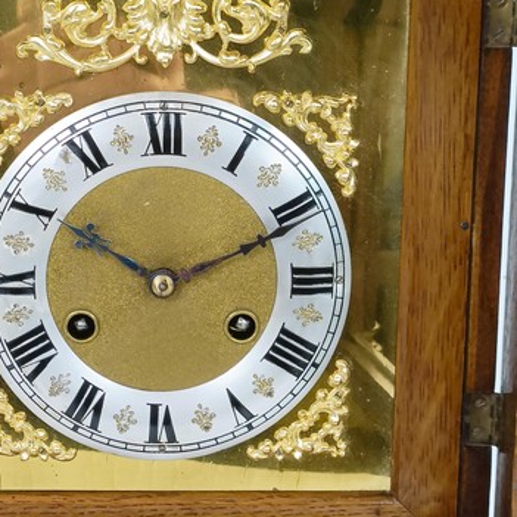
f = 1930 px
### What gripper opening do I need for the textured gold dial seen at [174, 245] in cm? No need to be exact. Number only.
9

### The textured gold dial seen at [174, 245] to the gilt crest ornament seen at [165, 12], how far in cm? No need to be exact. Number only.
9

